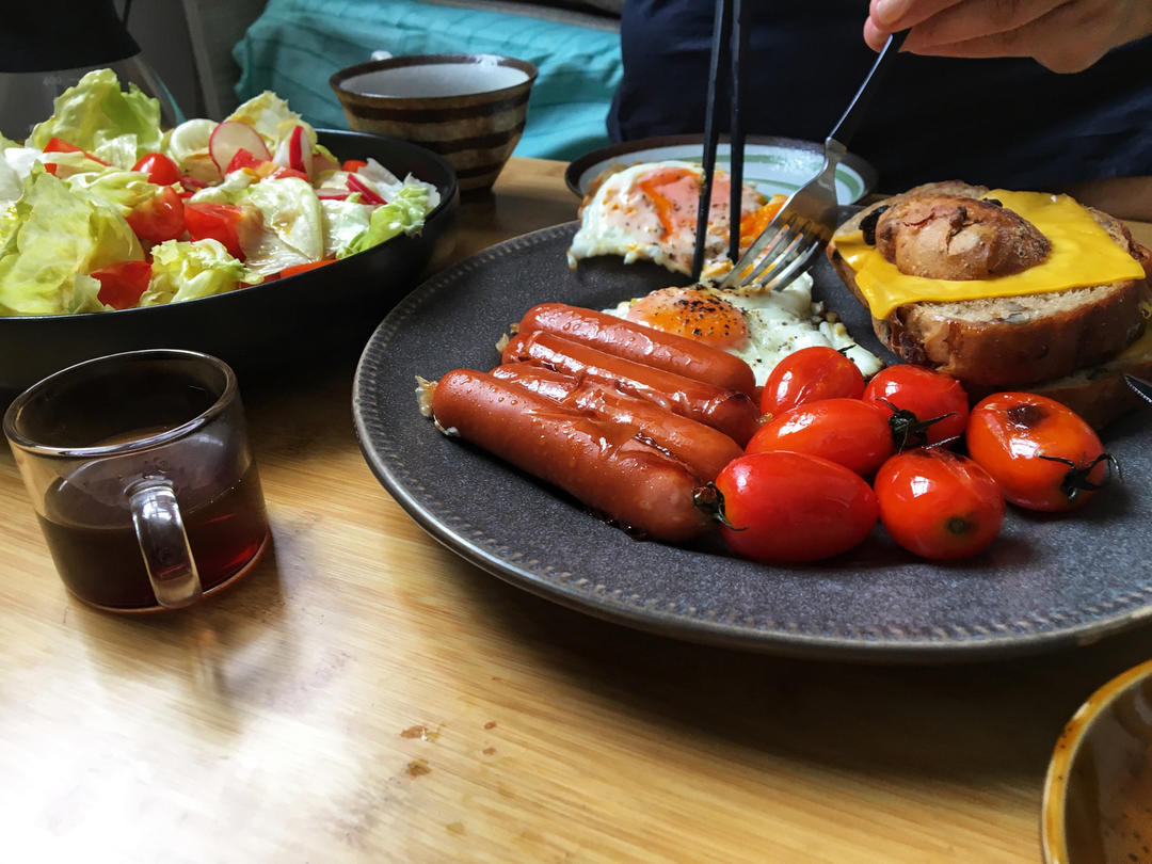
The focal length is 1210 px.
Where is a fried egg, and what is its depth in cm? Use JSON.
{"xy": [749, 322], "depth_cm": 48.5}
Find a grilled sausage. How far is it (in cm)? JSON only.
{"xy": [573, 454], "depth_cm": 37.3}
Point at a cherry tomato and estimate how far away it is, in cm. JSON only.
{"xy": [793, 507], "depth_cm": 34.6}
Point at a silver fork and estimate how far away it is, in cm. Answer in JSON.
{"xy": [809, 203], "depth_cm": 49.3}
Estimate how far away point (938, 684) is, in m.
0.337
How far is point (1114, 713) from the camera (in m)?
0.294
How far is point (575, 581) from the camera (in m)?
0.332
